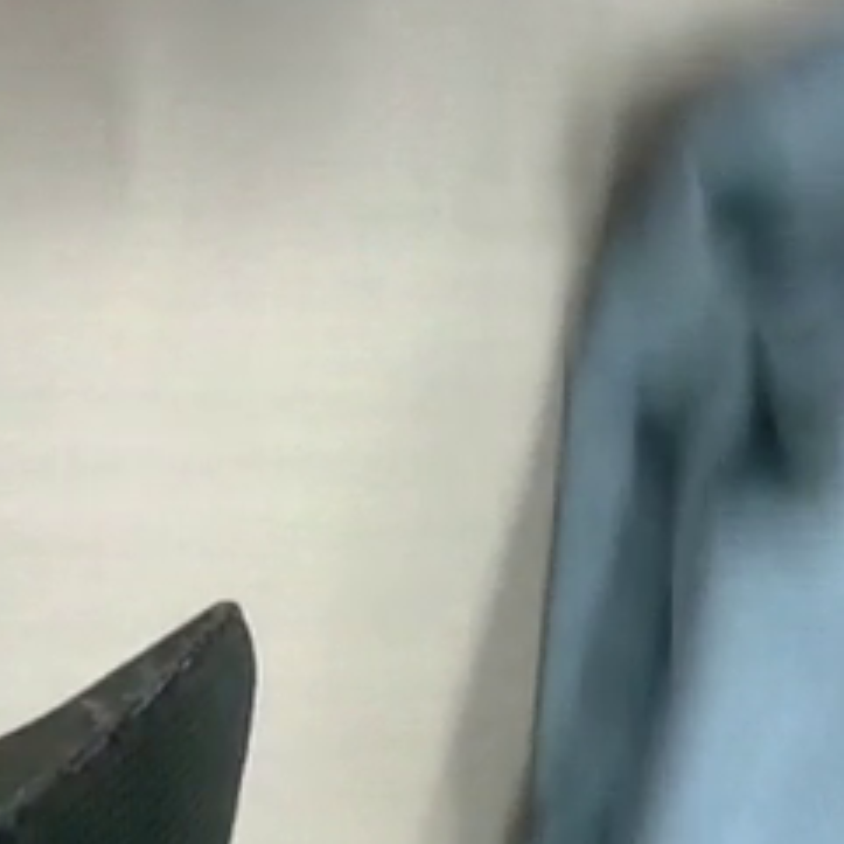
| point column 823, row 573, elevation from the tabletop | 54mm |
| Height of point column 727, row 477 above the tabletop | 39mm |
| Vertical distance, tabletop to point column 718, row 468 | 37mm |
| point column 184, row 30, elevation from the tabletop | 0mm |
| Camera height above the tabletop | 202mm |
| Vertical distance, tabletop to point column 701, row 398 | 22mm |
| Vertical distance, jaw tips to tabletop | 96mm |
